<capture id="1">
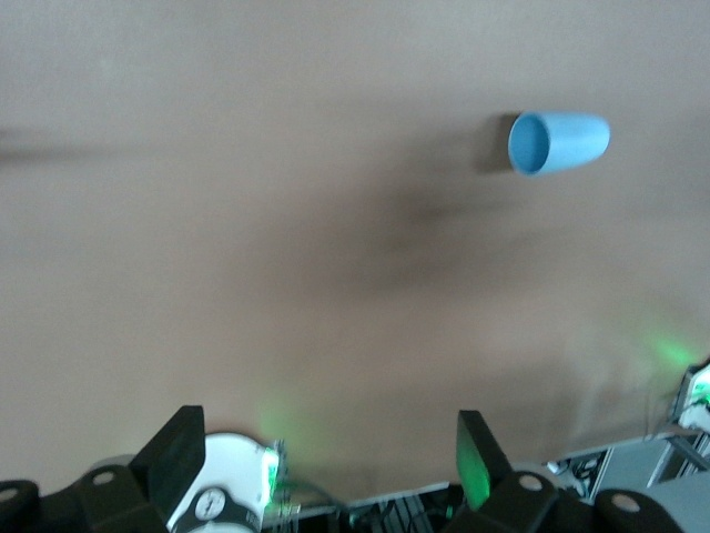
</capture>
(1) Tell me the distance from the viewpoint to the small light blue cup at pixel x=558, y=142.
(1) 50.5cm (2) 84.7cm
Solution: 1
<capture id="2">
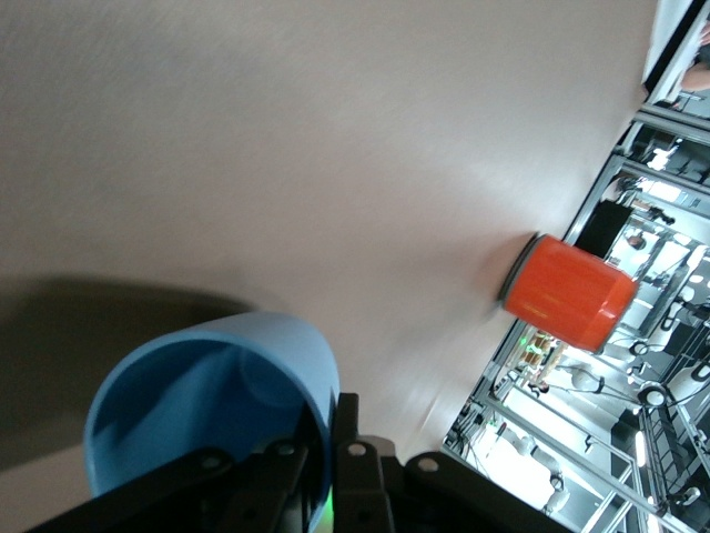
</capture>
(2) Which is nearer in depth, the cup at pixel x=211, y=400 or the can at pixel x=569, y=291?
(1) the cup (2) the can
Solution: 1
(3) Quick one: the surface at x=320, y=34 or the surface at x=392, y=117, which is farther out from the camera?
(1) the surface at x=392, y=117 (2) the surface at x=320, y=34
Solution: 1
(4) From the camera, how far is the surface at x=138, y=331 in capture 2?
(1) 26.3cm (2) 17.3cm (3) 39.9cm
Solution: 2
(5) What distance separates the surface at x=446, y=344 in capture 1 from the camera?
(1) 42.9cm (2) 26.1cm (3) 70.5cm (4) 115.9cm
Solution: 3
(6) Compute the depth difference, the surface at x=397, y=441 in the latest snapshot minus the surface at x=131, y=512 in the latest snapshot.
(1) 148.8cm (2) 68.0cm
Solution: 2
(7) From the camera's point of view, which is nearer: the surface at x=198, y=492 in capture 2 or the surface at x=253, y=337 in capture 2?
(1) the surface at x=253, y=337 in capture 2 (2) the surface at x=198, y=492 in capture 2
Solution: 2
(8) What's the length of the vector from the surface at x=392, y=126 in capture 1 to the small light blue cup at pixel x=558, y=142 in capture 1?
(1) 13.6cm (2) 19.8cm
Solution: 2
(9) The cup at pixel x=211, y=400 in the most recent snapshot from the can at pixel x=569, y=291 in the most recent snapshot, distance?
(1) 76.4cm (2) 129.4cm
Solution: 1
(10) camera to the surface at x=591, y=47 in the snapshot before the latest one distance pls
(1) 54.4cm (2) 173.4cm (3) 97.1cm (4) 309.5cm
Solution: 1
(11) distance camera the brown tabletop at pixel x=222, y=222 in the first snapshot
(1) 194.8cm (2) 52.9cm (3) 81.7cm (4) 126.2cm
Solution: 2
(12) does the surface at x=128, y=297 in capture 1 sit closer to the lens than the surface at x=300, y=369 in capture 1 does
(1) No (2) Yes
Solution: 2
